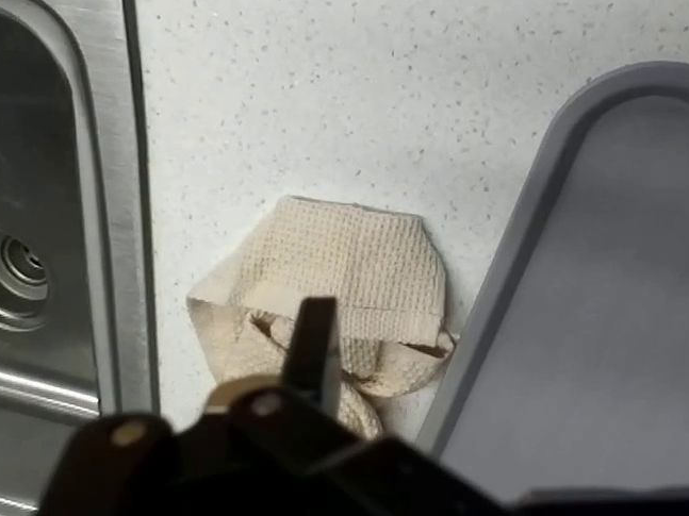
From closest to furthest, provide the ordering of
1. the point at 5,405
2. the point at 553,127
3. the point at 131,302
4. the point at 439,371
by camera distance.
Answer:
the point at 553,127 < the point at 439,371 < the point at 131,302 < the point at 5,405

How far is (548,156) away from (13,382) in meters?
0.603

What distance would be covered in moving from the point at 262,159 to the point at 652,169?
0.218 metres

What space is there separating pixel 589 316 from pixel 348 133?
0.173m

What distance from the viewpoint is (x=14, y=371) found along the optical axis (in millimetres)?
789

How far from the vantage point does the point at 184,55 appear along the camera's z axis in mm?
443

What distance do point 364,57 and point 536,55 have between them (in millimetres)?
90

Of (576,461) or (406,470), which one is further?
(576,461)

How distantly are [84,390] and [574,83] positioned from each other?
566mm

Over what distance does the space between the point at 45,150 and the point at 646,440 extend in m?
0.515

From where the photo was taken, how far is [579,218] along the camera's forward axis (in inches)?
16.33

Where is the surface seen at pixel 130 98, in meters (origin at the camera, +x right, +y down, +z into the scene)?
(-0.124, -0.093, 0.461)

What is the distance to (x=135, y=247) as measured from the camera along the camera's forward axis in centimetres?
51.1

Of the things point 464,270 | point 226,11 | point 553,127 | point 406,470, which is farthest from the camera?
point 464,270

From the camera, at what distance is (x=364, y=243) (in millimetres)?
441

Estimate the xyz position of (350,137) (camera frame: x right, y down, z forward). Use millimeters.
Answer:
(4, -68, 436)

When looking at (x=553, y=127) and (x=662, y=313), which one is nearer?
(x=553, y=127)

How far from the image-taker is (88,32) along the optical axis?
0.449m

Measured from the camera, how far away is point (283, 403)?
115mm

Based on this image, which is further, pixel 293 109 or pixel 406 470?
pixel 293 109

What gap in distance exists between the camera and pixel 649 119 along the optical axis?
38.1 centimetres

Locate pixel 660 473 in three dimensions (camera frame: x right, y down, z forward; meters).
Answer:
(0.198, 0.135, 0.477)

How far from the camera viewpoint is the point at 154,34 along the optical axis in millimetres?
442
